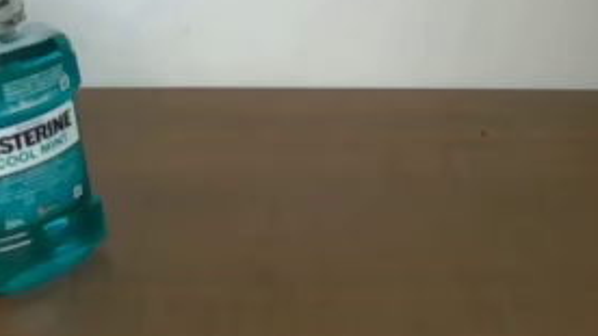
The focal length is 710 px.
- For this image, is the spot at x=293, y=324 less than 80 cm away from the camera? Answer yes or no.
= Yes.
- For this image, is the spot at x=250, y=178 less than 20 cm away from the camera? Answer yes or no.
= No.
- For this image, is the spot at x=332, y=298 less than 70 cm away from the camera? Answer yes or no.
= Yes.
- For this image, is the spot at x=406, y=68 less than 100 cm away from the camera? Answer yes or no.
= Yes.
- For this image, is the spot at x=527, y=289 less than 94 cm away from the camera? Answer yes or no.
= Yes.
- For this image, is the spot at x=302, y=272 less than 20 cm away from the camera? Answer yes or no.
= No.
